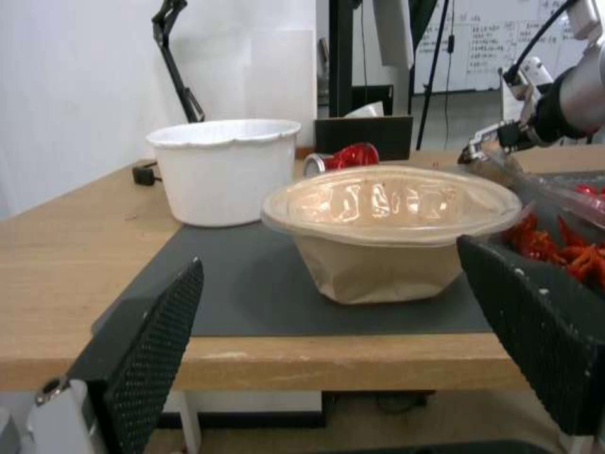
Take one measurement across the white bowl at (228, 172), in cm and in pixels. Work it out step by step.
True size: about 18.2 cm
Opposite edges: (161, 177), (292, 169)
Size in pixels = sqrt((292 - 161)^2 + (177 - 169)^2) = 131 px
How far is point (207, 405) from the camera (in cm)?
111.9
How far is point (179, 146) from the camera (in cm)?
37.6
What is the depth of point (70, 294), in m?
0.308
